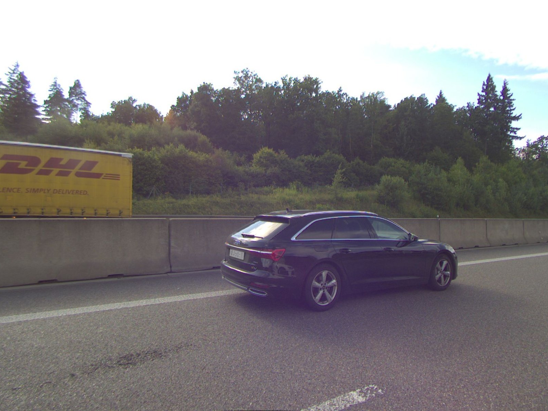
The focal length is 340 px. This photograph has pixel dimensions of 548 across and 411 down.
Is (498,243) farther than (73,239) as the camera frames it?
Yes

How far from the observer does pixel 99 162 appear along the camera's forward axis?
1616cm

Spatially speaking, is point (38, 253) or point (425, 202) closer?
point (38, 253)

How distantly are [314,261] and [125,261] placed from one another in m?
4.24

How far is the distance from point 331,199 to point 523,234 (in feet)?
80.3

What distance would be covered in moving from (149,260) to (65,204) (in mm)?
10863

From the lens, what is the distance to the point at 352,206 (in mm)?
41733

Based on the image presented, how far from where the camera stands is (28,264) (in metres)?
6.13

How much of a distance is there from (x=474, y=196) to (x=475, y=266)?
57.6 m

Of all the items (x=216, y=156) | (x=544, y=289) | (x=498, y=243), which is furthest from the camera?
(x=216, y=156)

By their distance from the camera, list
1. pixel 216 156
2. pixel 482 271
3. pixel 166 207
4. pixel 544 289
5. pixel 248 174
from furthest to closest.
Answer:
pixel 248 174
pixel 216 156
pixel 166 207
pixel 482 271
pixel 544 289

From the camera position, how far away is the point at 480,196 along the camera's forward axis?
189ft

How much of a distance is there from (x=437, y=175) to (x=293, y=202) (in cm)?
2708

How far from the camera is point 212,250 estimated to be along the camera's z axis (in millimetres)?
5362

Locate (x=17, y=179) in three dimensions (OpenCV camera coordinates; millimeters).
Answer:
(-11261, -1112, 14441)

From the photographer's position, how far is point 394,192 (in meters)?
45.1

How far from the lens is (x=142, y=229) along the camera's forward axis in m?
7.33

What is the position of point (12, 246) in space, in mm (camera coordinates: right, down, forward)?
(-4837, 736, 6068)

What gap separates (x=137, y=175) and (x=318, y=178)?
3778cm

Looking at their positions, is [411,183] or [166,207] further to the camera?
[411,183]

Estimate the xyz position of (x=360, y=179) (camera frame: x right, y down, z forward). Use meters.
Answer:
(14.16, -4.03, 56.35)

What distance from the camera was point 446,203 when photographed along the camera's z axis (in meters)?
51.9

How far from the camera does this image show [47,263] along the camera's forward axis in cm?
628
